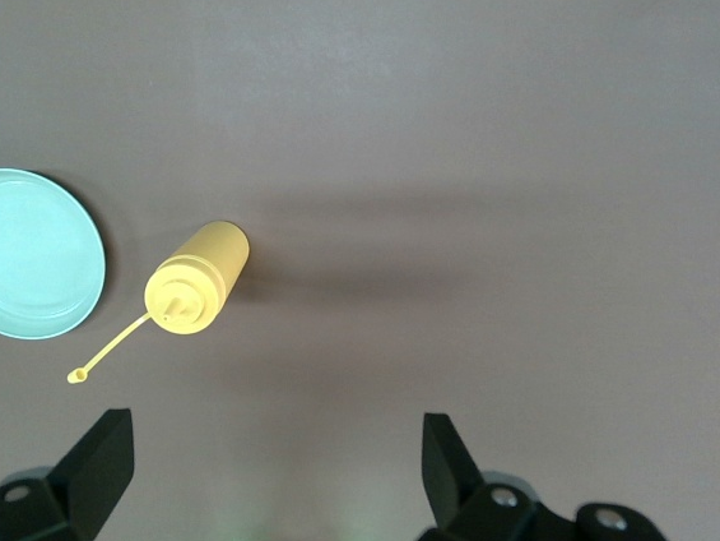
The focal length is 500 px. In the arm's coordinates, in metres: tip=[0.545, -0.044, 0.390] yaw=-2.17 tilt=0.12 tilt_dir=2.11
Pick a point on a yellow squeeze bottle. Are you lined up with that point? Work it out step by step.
Yellow squeeze bottle: at (189, 289)
Going straight down, the gripper lands at: (320, 216)
Error right in the image ≈ -0.099 m
Error up in the image ≈ -0.027 m
Image right, in the arm's axes = (cos(yaw), sin(yaw)) = (cos(-2.17), sin(-2.17)) = (-0.564, -0.826)
Image up, in the arm's axes = (-sin(yaw), cos(yaw)) = (0.826, -0.564)
Move = error right * image right + error up * image up = -0.099 * (-0.564, -0.826) + (-0.027) * (0.826, -0.564) = (0.034, 0.097) m
Goal = tip + move = (0.545, -0.044) + (0.034, 0.097) = (0.579, 0.053) m
Distance to move = sqrt(0.034^2 + 0.097^2) = 0.103 m
Lined up (within 0.02 m)? 0.103 >= 0.02, so no
